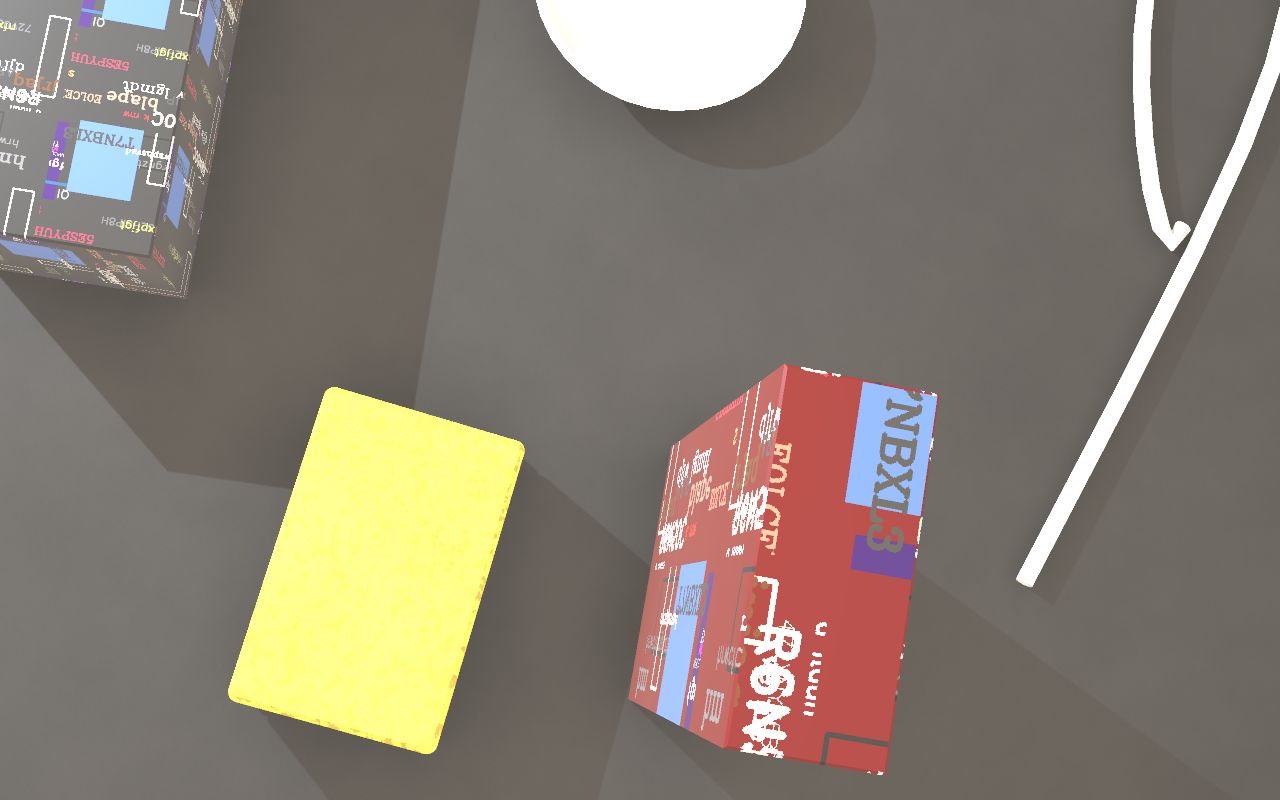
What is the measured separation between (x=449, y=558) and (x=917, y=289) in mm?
215

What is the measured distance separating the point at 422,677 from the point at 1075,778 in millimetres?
253

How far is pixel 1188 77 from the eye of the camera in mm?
597

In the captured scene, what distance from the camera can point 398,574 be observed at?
1.614 ft

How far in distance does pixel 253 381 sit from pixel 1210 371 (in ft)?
1.237

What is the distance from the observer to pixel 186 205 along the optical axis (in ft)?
1.668

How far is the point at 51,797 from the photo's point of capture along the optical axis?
0.501 metres

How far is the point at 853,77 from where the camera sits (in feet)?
1.897

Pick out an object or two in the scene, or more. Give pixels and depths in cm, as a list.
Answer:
- sponge (377, 572): 49.1 cm

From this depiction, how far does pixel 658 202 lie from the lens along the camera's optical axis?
56.0cm

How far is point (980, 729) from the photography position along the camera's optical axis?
54.7 centimetres

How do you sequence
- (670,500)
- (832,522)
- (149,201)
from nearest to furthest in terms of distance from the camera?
1. (832,522)
2. (149,201)
3. (670,500)

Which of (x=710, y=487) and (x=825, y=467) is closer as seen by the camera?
(x=825, y=467)

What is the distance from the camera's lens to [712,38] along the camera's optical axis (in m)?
0.569

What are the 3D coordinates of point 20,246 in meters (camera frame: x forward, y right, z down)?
(0.478, -0.207, -0.051)

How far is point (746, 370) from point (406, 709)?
0.181 metres

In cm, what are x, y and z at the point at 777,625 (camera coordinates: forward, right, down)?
(34.9, 3.3, 5.5)

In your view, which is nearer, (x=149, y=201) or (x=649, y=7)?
(x=149, y=201)
